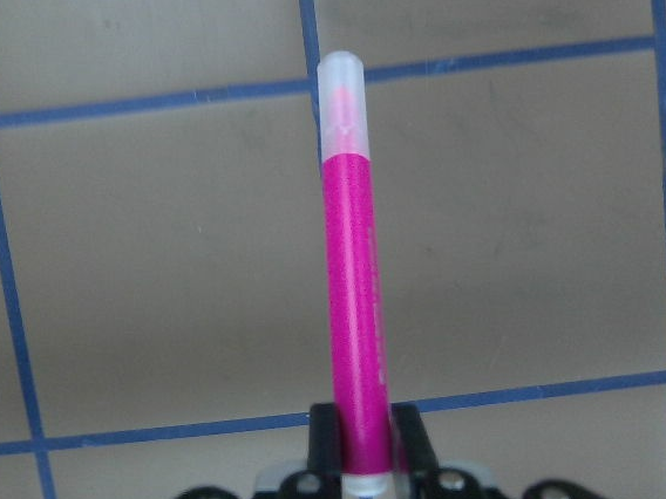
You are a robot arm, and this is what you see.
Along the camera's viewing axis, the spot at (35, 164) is 38.6 centimetres out.
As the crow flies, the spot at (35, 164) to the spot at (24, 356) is 14.3 centimetres.
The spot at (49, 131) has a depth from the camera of 38.3 centimetres.
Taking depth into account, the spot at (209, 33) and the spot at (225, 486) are 33.3 centimetres apart.
